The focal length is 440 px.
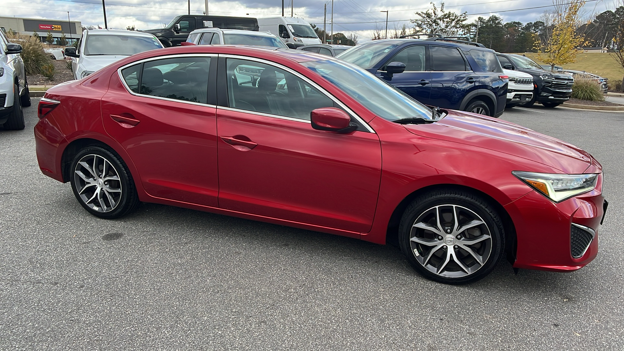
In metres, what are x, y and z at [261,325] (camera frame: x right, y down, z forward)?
(-0.30, 0.90, 2.61)

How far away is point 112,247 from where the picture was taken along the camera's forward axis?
3.57 metres

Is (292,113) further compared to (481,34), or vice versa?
(481,34)

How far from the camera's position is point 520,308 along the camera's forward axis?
2.88 metres

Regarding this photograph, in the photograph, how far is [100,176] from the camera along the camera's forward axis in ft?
13.2

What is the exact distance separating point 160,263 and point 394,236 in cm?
184

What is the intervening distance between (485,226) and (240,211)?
1879 mm

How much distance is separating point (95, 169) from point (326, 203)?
7.30 ft

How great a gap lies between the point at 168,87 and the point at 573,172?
125 inches

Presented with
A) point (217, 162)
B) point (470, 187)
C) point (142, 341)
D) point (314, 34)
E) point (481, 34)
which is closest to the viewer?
point (142, 341)

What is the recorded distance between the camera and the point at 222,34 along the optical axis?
441 inches

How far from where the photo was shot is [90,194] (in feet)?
13.5

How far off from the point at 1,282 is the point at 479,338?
3.14 metres

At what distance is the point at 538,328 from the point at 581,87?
19.6 metres

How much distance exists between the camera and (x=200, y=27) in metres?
21.7

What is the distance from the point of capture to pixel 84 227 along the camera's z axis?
3.93 meters

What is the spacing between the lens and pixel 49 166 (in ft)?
13.7

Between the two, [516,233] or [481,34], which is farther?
[481,34]

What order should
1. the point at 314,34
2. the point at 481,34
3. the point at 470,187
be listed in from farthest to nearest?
the point at 481,34, the point at 314,34, the point at 470,187

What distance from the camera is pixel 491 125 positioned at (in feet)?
11.8

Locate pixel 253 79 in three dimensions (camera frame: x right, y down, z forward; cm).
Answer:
(-48, -78, 353)

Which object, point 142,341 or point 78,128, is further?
point 78,128

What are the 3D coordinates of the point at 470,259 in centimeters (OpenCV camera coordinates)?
(112, 59, 309)
